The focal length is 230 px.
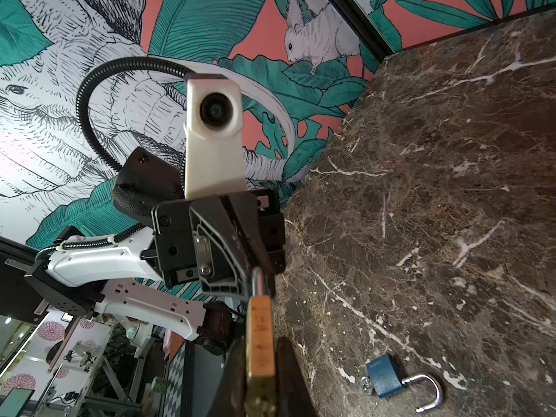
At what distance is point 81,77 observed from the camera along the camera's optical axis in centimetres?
53.0

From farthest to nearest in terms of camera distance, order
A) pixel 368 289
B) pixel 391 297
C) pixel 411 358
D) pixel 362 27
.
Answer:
pixel 362 27 > pixel 368 289 > pixel 391 297 > pixel 411 358

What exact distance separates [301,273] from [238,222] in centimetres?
41.6

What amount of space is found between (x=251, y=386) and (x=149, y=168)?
8.41 inches

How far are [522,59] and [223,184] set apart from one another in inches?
18.97

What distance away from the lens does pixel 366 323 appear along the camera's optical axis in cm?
36.3

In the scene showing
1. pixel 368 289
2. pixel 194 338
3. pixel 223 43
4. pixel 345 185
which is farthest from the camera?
pixel 223 43

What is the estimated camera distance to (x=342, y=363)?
0.36 m

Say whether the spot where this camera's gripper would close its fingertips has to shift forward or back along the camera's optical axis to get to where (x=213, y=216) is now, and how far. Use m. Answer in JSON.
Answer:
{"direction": "forward", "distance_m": 0.051}

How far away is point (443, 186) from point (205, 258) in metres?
0.37

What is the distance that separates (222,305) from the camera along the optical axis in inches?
19.79

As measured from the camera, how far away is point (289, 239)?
25.17 inches

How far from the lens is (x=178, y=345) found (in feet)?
2.60

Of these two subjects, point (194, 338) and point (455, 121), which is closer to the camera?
point (455, 121)

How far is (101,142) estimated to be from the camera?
584 millimetres

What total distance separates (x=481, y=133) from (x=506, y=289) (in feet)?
0.71

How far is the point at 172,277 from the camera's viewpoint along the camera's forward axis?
177 millimetres

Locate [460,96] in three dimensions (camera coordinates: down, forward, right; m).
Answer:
(-0.177, 0.432, 0.307)

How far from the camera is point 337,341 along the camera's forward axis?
1.262ft

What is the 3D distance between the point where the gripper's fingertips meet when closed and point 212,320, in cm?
43.4

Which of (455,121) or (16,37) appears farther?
(16,37)

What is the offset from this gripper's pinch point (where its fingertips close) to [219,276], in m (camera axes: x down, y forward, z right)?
(-0.009, 0.065, -0.032)

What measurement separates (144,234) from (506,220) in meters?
0.46

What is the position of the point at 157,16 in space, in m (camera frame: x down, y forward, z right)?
(-0.426, 0.543, -0.288)

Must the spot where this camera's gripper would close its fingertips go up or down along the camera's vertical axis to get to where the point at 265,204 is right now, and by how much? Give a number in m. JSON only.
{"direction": "up", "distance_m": 0.056}

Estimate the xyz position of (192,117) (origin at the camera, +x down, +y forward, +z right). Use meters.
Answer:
(-0.055, 0.148, -0.056)

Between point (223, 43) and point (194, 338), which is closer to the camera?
point (194, 338)
